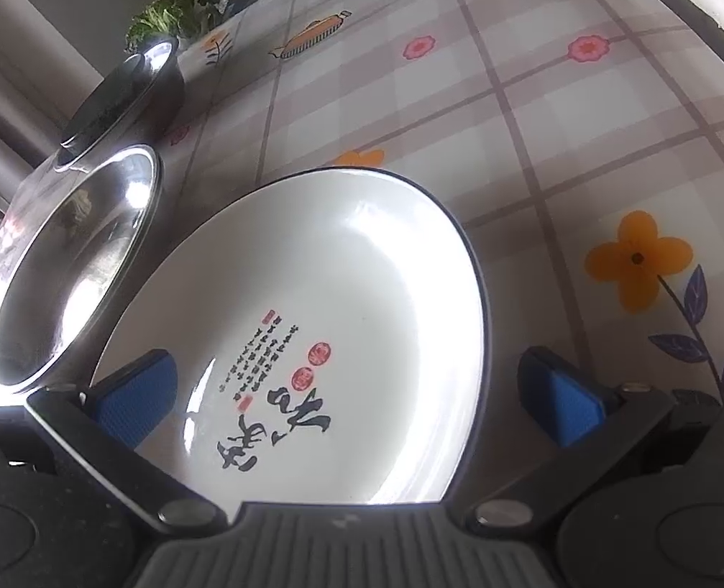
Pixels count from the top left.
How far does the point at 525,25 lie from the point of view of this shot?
I'd say 252 mm.

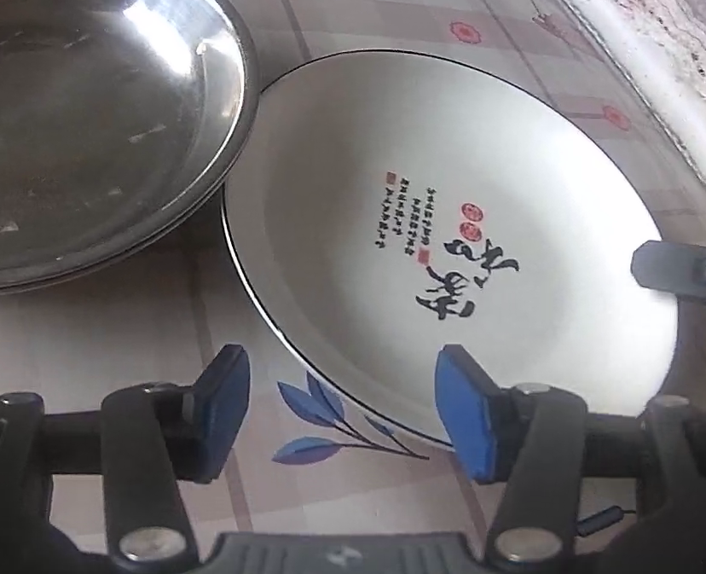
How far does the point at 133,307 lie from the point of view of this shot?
I'd say 202 mm.

